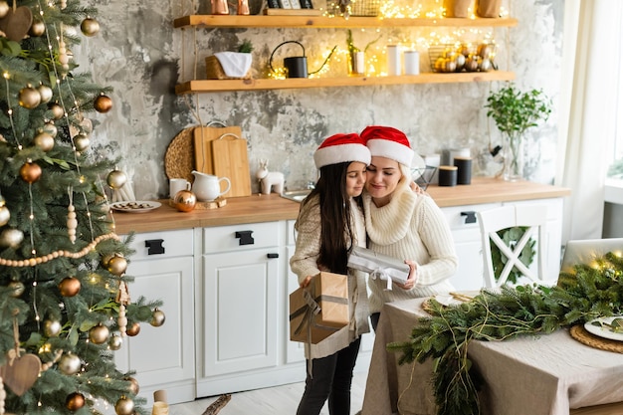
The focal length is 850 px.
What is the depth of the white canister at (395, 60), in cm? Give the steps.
Endpoints: (394, 44), (394, 75)
Actual size ~ 17.0 cm
Apparent size = 75 - 44 = 31 px
Distance = focal length * actual size / apparent size = 850 * 17.0 / 31 = 466.1 cm
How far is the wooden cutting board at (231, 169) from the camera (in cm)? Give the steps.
Endpoints: (227, 133), (234, 197)
Actual size ~ 33.5 cm
Apparent size = sqrt((234 - 227)**2 + (197 - 133)**2) = 64 px
Distance = focal length * actual size / apparent size = 850 * 33.5 / 64 = 444.9 cm
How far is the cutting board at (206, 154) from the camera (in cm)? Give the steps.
Endpoints: (192, 134), (241, 134)
Actual size ~ 25.0 cm
Apparent size = 241 - 192 = 49 px
Distance = focal length * actual size / apparent size = 850 * 25.0 / 49 = 433.7 cm
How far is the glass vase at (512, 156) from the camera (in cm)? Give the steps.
Endpoints: (513, 132), (512, 181)
Actual size ~ 29.4 cm
Apparent size = sqrt((513 - 512)**2 + (181 - 132)**2) = 49 px
Distance = focal length * actual size / apparent size = 850 * 29.4 / 49 = 510.0 cm
